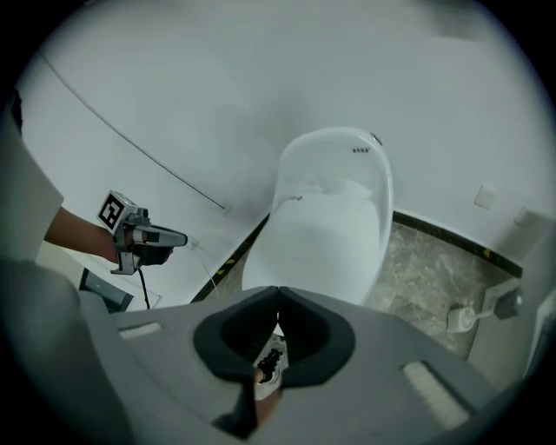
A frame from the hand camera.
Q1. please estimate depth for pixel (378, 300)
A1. Around 49.1cm.

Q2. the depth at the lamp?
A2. Not in the image.

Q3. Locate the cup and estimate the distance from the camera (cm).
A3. Not in this picture.

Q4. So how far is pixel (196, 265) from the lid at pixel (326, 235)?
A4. Around 97.1cm.

